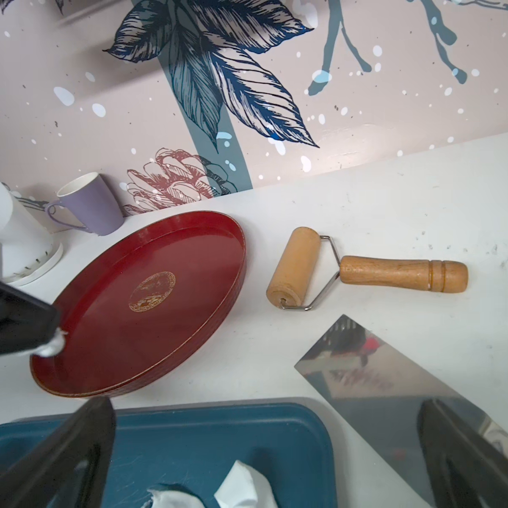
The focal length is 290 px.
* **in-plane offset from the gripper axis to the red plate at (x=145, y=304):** 19 cm left / 15 cm down.
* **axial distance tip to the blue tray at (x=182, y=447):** 8 cm.
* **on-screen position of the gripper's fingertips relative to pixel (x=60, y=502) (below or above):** Above.
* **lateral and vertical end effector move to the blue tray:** 8 cm left / 16 cm down.
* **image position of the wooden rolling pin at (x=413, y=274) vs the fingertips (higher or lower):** Higher.
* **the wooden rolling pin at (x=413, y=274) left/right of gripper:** Right.
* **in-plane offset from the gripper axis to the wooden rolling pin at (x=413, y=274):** 13 cm right / 5 cm down.
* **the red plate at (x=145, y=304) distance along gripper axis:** 26 cm.
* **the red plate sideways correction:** 19 cm left.
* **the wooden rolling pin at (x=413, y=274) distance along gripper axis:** 17 cm.
